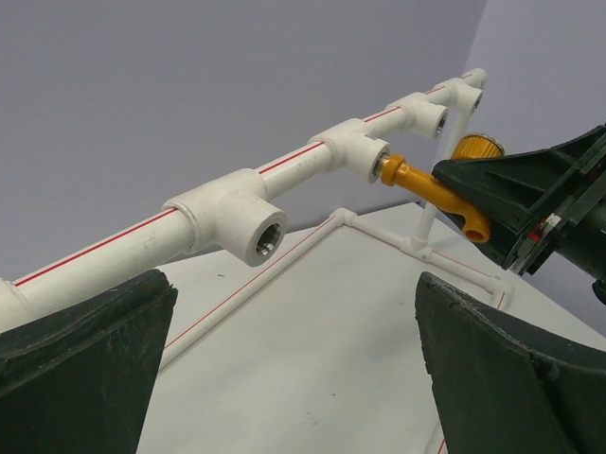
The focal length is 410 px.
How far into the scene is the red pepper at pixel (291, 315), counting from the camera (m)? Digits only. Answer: Not found
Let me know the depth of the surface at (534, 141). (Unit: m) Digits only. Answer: 0.819
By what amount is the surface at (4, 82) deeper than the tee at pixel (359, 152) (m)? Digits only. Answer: 0.173
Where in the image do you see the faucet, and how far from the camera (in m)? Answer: (428, 184), 0.320 metres
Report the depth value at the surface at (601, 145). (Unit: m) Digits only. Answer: 0.277
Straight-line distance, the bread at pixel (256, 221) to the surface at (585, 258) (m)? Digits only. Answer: No bread in this image
